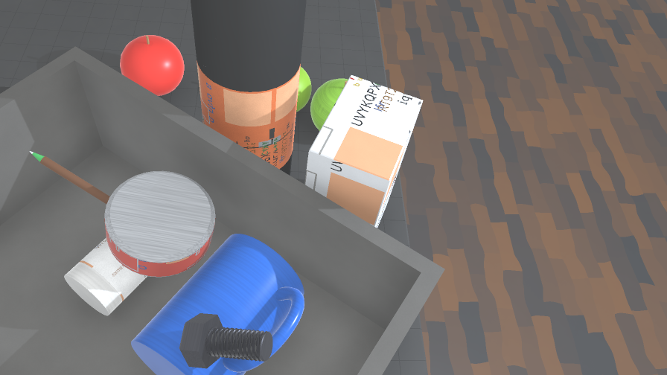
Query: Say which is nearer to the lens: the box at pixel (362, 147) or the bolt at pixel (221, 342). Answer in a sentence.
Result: In the comparison between the box at pixel (362, 147) and the bolt at pixel (221, 342), the closer to the camera is the bolt.
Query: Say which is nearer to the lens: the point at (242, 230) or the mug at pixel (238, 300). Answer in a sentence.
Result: In the comparison between the point at (242, 230) and the mug at pixel (238, 300), the closer to the camera is the mug at pixel (238, 300).
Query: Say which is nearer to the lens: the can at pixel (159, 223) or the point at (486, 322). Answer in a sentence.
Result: In the comparison between the can at pixel (159, 223) and the point at (486, 322), the closer to the camera is the can at pixel (159, 223).
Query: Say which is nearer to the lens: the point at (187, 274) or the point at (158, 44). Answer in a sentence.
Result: In the comparison between the point at (187, 274) and the point at (158, 44), the closer to the camera is the point at (187, 274).
